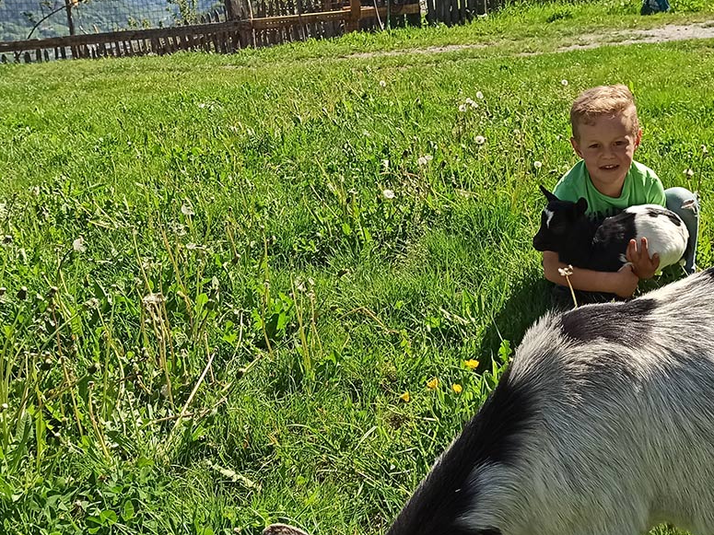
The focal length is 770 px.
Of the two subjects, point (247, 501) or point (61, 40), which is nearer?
point (247, 501)

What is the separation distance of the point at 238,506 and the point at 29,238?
3.16 m

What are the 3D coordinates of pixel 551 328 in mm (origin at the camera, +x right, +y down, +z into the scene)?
(556, 174, 2149)

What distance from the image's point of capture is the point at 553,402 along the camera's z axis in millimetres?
1926

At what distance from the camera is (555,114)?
7.72 m

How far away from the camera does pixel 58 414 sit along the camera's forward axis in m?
3.16

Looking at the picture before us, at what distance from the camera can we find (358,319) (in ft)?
13.7

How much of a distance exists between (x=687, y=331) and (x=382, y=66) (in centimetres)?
1220

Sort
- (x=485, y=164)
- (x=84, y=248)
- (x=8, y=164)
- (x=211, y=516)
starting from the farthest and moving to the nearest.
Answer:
1. (x=8, y=164)
2. (x=485, y=164)
3. (x=84, y=248)
4. (x=211, y=516)

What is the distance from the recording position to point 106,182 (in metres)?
6.91

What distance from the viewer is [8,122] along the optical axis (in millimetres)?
10982

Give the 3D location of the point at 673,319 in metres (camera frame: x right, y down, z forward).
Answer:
(0.89, 0.15, 2.07)

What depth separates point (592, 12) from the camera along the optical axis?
63.3 ft

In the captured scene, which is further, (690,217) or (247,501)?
(690,217)

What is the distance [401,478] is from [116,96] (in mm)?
11394

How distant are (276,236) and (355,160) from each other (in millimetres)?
1587

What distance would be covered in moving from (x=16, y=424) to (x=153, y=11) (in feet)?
112

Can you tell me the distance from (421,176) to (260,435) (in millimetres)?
2864

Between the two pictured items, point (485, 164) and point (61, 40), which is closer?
point (485, 164)

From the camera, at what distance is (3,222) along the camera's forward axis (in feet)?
18.1

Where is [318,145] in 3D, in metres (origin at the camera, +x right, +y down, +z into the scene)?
(-0.34, -1.12, 7.19)

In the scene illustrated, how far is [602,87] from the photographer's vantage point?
148 inches

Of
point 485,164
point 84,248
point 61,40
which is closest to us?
point 84,248
